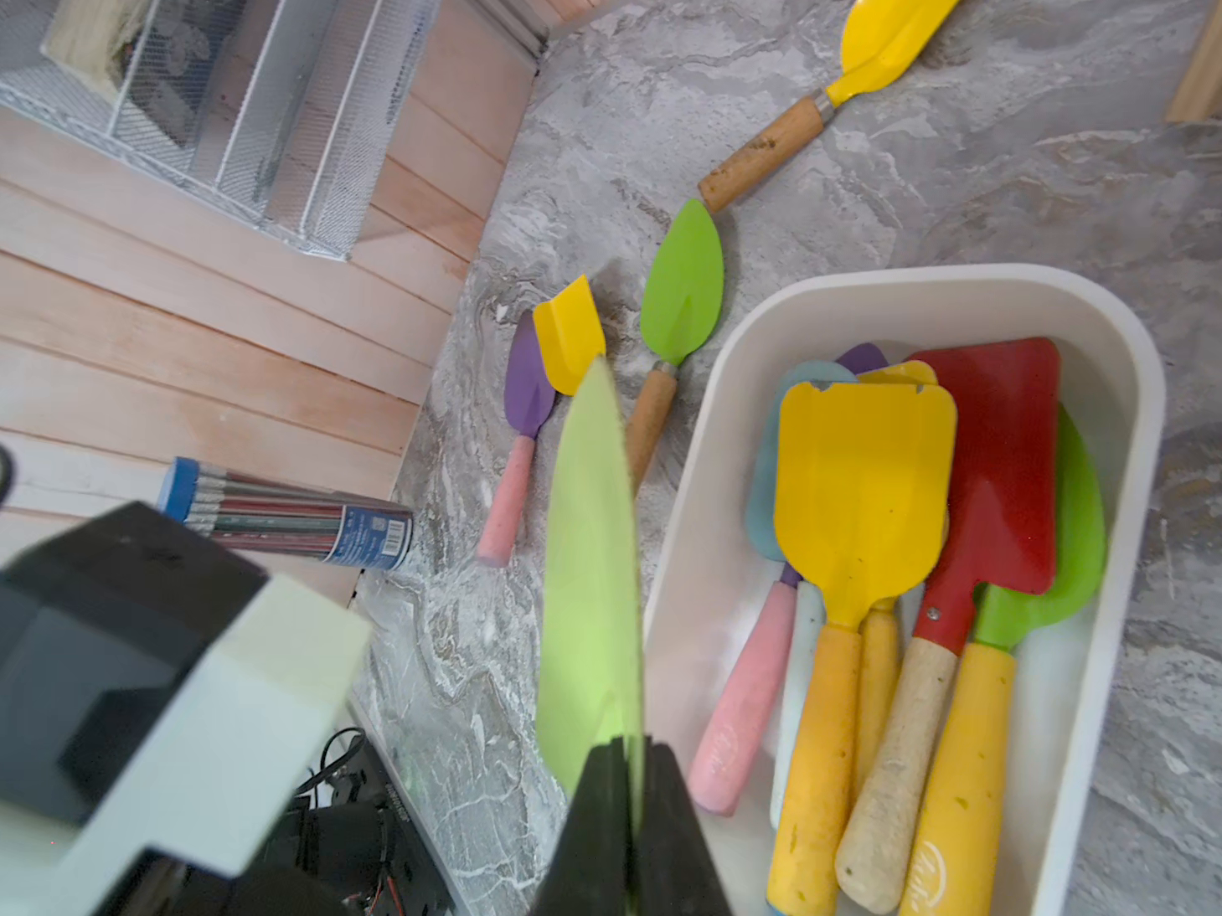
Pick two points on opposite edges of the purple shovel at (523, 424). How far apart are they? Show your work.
True size ≈ 18.2 cm
Edges: (500, 566), (537, 340)
Size in pixels = √((537 - 500)² + (566 - 340)²) = 229 px
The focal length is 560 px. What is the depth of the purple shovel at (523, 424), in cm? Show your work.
Distance from the camera = focal length · true size / size in pixels = 560 · 18.2 / 229 = 44.5 cm
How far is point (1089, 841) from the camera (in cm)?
19.6
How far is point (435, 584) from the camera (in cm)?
53.0
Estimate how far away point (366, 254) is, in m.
0.641
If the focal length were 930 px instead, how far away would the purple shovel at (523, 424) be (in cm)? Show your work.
Distance from the camera = focal length · true size / size in pixels = 930 · 18.2 / 229 = 73.9 cm
